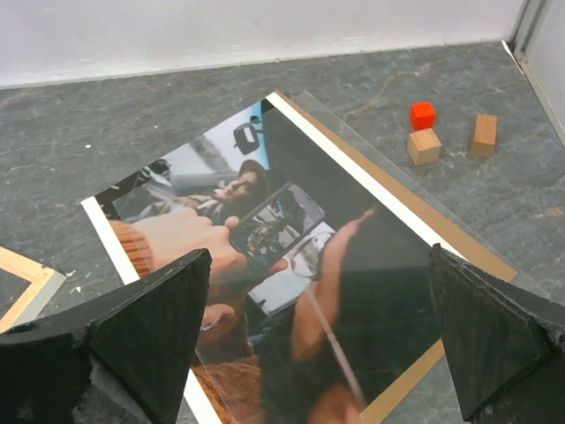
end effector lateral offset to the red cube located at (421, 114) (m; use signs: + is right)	0.130
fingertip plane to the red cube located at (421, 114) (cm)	32.7
